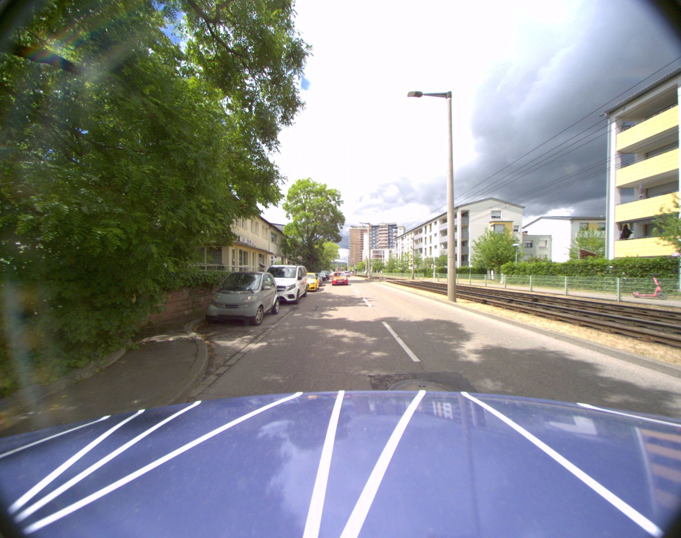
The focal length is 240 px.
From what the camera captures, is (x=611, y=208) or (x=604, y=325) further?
(x=611, y=208)

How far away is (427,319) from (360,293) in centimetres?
957

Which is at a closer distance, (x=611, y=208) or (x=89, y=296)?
(x=89, y=296)

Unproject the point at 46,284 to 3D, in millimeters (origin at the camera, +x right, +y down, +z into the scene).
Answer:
(-3419, 152, 2767)

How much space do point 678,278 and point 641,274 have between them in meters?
1.38

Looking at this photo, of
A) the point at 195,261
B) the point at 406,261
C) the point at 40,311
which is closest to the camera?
the point at 40,311

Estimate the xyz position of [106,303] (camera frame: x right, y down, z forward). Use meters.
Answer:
(-3.09, 0.41, 3.15)

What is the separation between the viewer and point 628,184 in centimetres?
1762

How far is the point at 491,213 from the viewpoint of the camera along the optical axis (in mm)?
44489

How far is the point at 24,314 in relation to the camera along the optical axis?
109 inches

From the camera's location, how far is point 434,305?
10.9m

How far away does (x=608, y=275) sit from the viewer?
16.2 metres

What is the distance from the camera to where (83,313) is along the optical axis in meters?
3.29

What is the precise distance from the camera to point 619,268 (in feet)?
50.3

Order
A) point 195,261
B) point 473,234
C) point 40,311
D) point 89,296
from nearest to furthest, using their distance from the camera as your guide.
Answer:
point 40,311, point 89,296, point 195,261, point 473,234

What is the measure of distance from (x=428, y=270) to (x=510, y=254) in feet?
75.2

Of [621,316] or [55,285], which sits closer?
[55,285]

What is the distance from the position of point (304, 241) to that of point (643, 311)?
29.8 m

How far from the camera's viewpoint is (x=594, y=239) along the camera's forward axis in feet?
117

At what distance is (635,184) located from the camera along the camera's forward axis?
17284 mm

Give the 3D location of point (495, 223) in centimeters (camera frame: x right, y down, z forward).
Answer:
(2801, -875, 4354)

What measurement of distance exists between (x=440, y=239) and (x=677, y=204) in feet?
125

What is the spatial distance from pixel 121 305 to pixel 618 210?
28939 mm
